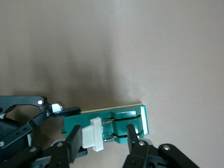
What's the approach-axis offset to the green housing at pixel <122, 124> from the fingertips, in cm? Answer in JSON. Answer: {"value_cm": 1}
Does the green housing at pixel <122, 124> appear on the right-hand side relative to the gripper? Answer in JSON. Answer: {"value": true}
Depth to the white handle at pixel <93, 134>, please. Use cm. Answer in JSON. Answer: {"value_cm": 16}
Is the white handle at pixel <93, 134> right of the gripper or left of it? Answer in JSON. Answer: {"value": "left"}
